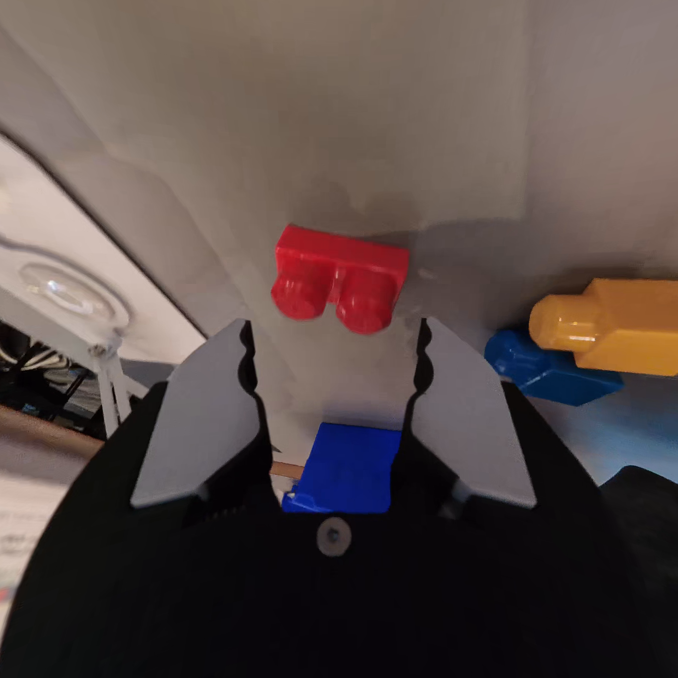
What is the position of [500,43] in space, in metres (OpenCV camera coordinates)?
(0.045, -0.083, 0.079)

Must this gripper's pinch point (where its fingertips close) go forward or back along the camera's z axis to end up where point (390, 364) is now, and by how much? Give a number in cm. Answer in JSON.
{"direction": "forward", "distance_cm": 9.2}

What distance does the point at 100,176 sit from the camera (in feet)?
0.464

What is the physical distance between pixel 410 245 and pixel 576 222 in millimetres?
65

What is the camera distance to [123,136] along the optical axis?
12.3 cm

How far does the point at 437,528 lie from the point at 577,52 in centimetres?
12.5

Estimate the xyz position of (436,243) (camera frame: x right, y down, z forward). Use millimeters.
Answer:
(46, -45, 135)

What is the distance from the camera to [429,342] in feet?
0.357

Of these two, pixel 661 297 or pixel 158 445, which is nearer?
pixel 158 445

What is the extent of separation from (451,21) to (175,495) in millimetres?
137

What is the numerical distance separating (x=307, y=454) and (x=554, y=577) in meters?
0.602

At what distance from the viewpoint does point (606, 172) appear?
0.324 ft

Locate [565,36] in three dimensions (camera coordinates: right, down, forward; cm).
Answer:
(6.1, -8.1, 7.6)

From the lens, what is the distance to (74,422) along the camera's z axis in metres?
2.056

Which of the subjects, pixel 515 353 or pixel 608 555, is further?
pixel 515 353

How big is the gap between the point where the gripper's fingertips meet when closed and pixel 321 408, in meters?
0.233

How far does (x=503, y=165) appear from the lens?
10.3 centimetres

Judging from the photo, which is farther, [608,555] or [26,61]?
[26,61]

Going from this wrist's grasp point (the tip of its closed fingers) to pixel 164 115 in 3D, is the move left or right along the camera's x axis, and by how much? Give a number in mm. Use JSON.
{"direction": "left", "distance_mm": 68}

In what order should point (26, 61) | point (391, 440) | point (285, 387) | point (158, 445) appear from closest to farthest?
1. point (158, 445)
2. point (26, 61)
3. point (285, 387)
4. point (391, 440)

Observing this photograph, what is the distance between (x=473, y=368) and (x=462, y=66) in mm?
91

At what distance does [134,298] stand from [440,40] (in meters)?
0.242

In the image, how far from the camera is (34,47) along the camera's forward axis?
0.334 feet

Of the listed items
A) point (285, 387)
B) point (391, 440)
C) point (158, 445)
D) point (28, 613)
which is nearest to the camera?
point (28, 613)

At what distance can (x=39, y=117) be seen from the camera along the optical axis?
0.123 metres

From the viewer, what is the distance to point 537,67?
0.082m

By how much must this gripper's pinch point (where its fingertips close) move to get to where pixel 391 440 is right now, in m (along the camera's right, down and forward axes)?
(0.066, 0.136, 0.210)
